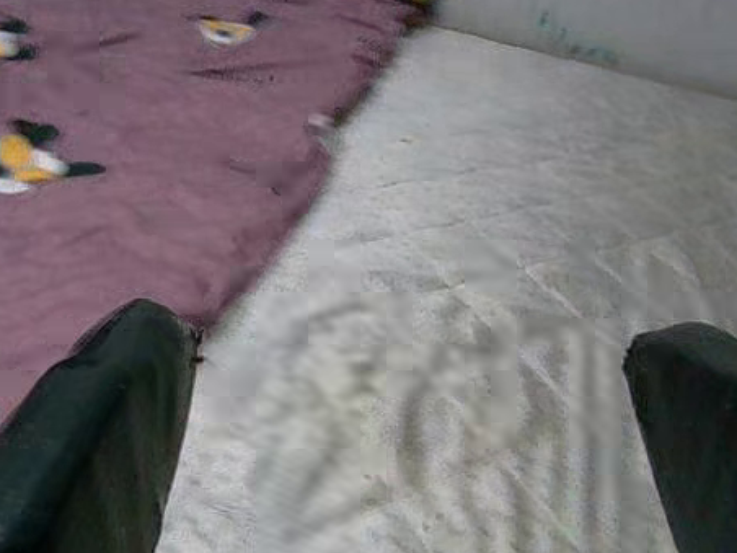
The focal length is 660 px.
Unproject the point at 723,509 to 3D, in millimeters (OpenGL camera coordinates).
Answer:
(42, -27, -76)

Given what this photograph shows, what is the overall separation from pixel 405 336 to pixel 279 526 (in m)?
0.225

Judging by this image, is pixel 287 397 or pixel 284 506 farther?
pixel 287 397

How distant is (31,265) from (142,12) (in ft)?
2.025

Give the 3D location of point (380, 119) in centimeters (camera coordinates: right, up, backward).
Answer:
(1.7, 22.3, -95.9)

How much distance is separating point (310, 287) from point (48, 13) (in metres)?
0.682

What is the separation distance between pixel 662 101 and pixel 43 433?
130.8 cm

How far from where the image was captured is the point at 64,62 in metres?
0.896

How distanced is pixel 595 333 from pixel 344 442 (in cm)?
29.8

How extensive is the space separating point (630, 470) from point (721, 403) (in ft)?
1.663

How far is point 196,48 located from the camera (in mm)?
981

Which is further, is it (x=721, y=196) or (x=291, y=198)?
(x=721, y=196)

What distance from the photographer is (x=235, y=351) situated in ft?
1.862

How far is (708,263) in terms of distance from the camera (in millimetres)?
800

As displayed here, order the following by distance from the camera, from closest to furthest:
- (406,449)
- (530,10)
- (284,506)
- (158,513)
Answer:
(158,513) → (284,506) → (406,449) → (530,10)

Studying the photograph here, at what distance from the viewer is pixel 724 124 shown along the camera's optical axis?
1163mm

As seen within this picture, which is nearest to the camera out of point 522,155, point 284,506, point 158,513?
point 158,513

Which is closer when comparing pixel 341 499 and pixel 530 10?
pixel 341 499

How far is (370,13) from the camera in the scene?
1.161 m

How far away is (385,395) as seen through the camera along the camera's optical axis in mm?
554

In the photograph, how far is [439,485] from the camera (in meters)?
0.491

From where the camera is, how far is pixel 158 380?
8.2cm

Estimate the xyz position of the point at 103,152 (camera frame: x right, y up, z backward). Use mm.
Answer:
(-296, 138, -739)
